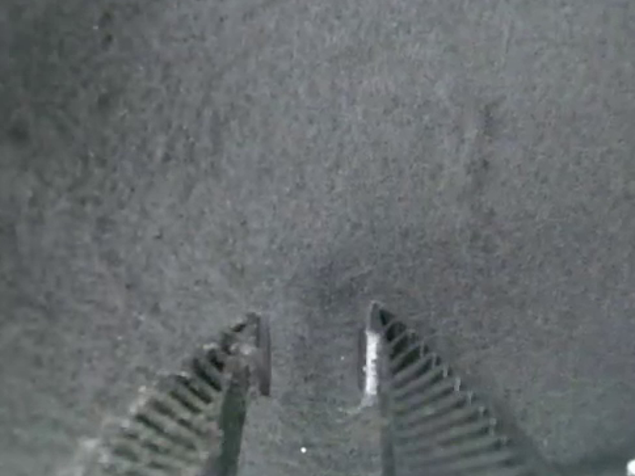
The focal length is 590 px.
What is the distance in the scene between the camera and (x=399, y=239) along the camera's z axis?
13.3cm

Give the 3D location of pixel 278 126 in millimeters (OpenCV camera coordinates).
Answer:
(-8, -24, 130)

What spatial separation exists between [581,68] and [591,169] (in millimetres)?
21

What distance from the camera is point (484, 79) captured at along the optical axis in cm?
12.8

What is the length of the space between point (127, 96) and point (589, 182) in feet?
0.334

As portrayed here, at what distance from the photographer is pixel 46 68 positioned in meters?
0.129

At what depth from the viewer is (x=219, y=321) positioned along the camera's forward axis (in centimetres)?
13.7

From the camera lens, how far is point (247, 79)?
12.8 cm

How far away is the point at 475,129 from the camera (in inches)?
5.09

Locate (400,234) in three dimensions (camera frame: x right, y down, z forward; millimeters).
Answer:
(19, -1, 133)

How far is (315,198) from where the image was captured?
132 mm

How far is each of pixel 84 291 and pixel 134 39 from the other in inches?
2.23

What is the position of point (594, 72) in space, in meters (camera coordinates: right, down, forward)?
(0.059, -0.035, 0.128)

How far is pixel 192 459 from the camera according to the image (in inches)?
3.24

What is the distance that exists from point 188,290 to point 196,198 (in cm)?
2.1

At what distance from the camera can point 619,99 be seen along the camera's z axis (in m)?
0.128

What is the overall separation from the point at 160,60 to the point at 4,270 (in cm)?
5.9

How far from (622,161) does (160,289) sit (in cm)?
10.6
